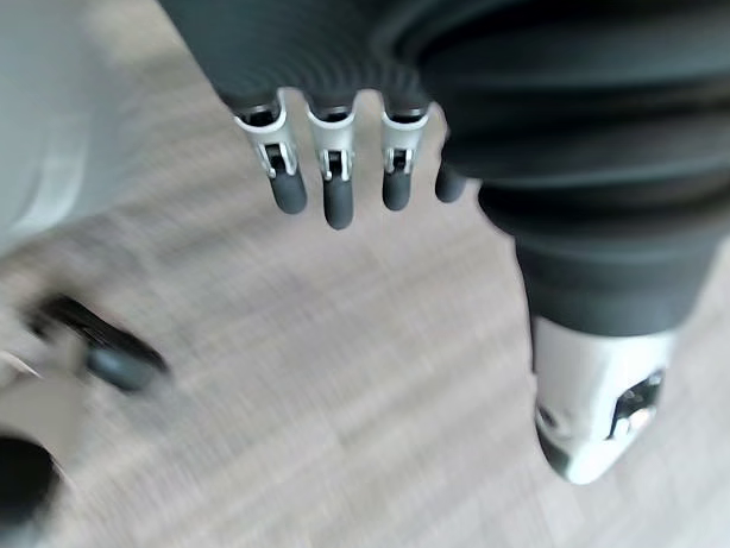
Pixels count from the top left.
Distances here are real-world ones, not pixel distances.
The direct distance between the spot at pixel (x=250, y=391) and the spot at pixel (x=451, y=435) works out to 44.6 cm.
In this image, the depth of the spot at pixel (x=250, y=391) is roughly 60.5 cm.
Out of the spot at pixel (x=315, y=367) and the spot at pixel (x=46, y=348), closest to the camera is the spot at pixel (x=46, y=348).
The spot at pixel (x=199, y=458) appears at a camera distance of 57.7 cm.
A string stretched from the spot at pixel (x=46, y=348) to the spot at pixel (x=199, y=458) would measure 26.8 cm.
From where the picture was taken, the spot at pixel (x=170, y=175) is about 54.8 cm away.
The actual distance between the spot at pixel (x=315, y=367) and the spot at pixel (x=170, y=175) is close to 38.8 cm.
